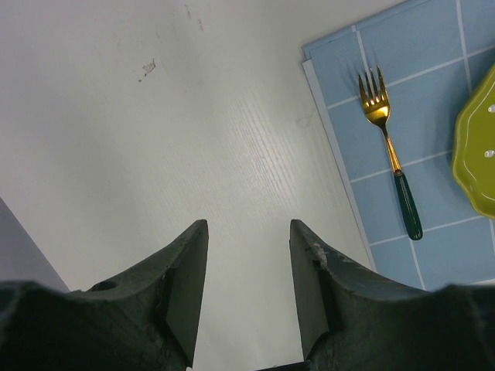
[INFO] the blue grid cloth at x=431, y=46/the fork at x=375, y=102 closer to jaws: The fork.
